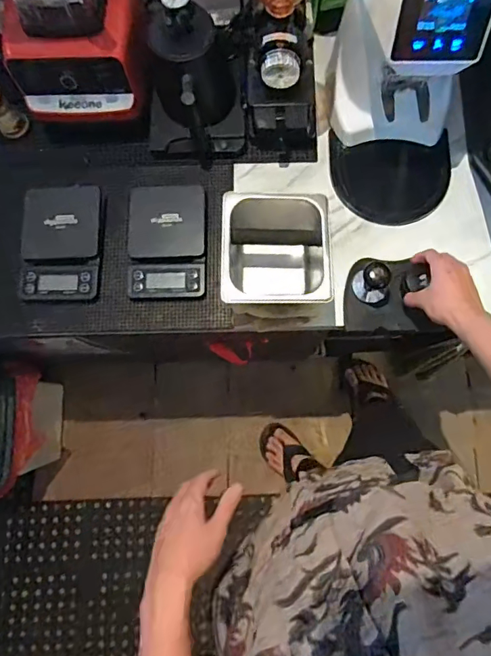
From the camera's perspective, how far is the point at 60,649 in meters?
1.42

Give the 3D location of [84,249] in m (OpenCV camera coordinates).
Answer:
(-0.262, -0.132, 0.778)

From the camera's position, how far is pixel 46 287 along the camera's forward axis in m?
0.78

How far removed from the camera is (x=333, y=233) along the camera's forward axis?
0.79m

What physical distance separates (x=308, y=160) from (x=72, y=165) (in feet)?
1.34

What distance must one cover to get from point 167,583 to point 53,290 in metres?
0.48

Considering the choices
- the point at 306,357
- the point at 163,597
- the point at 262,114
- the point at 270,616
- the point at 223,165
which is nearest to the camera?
the point at 270,616

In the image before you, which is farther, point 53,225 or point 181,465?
point 181,465

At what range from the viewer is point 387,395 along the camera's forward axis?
4.685 ft

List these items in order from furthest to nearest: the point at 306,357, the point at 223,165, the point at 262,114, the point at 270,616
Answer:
the point at 306,357 → the point at 223,165 → the point at 262,114 → the point at 270,616

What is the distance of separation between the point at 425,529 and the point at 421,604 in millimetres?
103

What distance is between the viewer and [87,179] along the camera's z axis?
0.81 metres

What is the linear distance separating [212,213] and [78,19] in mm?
334

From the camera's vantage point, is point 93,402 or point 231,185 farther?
point 93,402

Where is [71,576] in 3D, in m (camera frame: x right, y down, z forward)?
(-0.495, 0.708, 1.462)

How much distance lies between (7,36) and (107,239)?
0.32m

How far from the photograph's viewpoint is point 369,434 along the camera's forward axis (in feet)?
4.72

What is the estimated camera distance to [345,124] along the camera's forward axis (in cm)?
76.9

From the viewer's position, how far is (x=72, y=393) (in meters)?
1.51

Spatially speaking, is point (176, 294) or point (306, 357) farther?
point (306, 357)

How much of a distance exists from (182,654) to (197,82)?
75.0 cm

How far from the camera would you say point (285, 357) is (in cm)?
141.9

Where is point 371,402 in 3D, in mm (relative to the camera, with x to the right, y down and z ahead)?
(395, 225, 1440)
